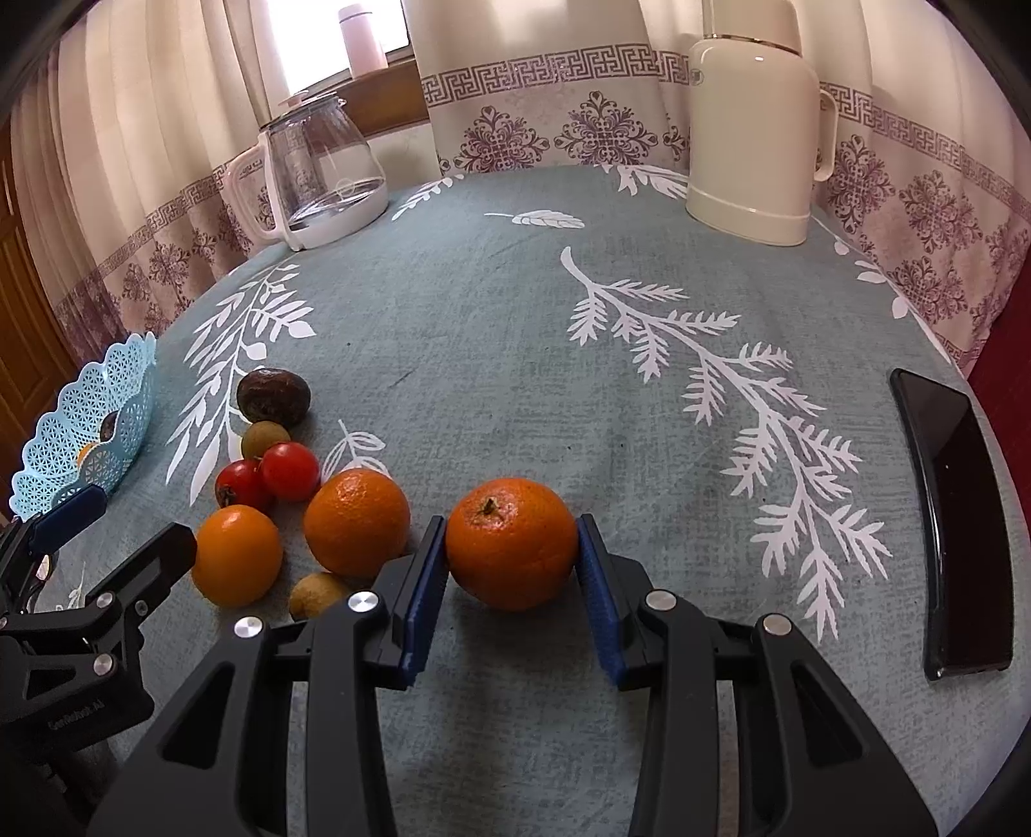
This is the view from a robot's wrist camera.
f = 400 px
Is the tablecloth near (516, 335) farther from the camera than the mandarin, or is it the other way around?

the tablecloth

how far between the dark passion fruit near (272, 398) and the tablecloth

13.4 centimetres

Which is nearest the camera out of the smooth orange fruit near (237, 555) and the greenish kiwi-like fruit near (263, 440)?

the smooth orange fruit

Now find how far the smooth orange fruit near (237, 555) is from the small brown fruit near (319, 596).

3.6 centimetres

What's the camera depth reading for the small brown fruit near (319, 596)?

10.9 centimetres

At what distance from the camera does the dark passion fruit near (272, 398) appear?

17.5 centimetres

